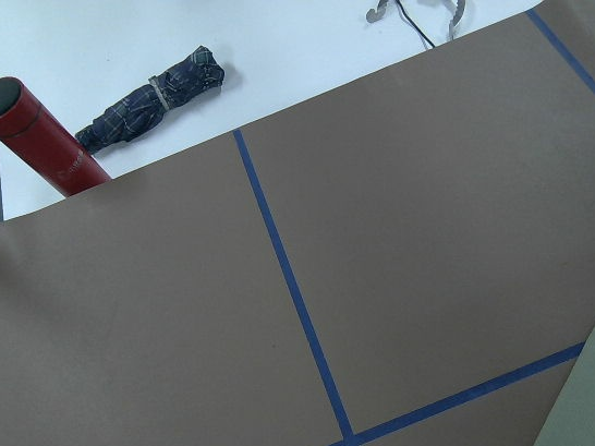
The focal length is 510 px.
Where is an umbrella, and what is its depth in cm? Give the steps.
Pixel: (131, 117)
Opposite edges: (140, 88), (160, 120)
Span in pixels = √((160 - 140)² + (120 - 88)²) = 38 px
Real span ≈ 5.5 cm
Depth = focal length · real span / span in pixels = 510 · 5.5 / 38 = 73.8 cm
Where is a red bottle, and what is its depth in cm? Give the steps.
Pixel: (7, 108)
Opposite edges: (22, 158), (57, 122)
Span in pixels = √((57 - 22)² + (158 - 122)²) = 50 px
Real span ≈ 5.9 cm
Depth = focal length · real span / span in pixels = 510 · 5.9 / 50 = 60.2 cm
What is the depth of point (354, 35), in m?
0.813
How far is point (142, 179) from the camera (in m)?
0.633
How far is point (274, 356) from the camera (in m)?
0.513
